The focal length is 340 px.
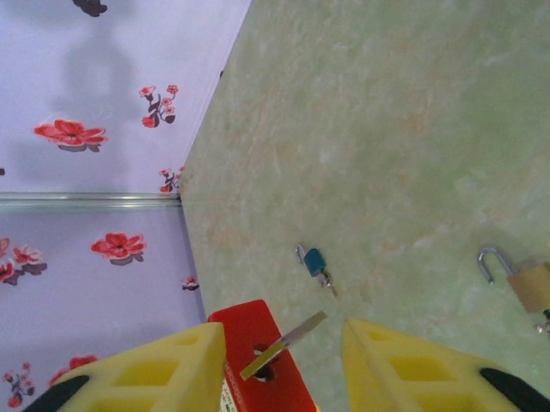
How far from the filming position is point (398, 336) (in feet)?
0.253

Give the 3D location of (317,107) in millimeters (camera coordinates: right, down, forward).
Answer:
(47, -115, 389)

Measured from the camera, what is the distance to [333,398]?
0.373 metres

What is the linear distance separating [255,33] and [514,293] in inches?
18.50

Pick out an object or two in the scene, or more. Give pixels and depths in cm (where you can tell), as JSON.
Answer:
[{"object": "gold lock", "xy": [533, 287], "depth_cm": 20.5}, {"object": "blue lock", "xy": [314, 261], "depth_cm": 38.4}, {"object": "key", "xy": [290, 340]}]

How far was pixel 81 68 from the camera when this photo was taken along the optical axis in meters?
0.530

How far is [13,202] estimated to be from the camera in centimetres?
71.4

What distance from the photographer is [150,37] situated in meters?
0.520

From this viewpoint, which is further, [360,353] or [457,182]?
[457,182]

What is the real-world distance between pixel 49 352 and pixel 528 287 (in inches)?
29.66

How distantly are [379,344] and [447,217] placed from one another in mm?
217

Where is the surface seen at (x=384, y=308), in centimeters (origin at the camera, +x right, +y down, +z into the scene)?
(10.0, 9.6, 31.2)

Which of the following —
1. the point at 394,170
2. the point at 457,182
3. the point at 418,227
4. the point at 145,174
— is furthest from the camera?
the point at 145,174

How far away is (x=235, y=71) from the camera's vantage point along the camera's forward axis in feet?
1.855

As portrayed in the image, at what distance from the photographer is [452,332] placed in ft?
0.845

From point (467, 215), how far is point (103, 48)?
551 mm

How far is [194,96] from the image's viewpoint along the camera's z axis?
64.2 cm

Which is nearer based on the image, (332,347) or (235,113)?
(332,347)
